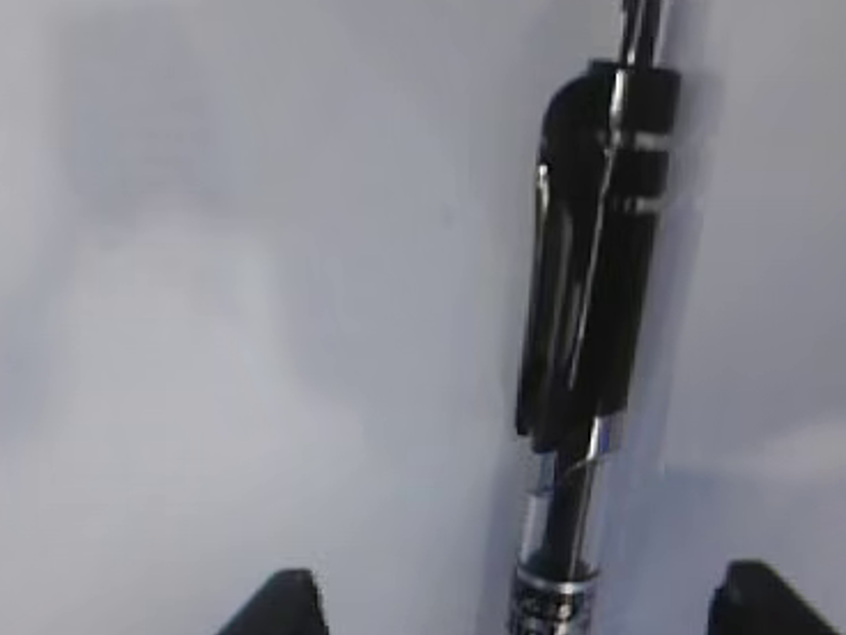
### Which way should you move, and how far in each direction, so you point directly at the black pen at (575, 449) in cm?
right 0.9 cm; up 0.4 cm

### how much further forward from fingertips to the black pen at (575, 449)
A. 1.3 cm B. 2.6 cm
B

